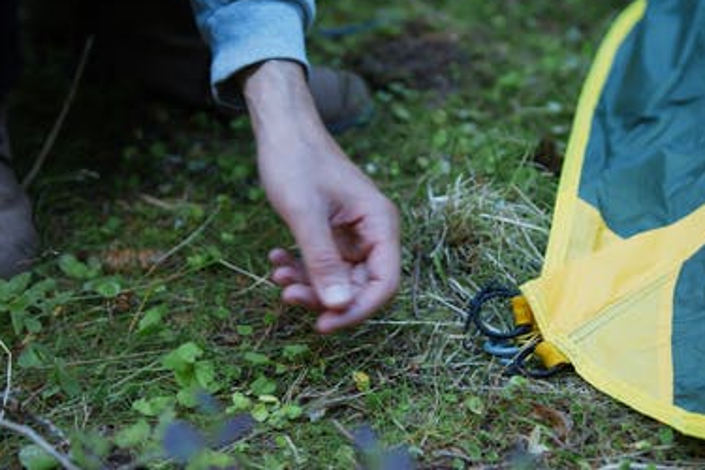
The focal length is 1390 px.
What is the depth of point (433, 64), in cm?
158.3
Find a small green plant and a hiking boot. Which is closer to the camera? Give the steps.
Small green plant: pixel (190, 373), depth ≈ 103.6 cm
Hiking boot: pixel (341, 98), depth ≈ 142.3 cm
Comparison: 103.6 < 142.3
Closer: small green plant
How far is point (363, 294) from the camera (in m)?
0.999
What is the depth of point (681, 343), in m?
1.021
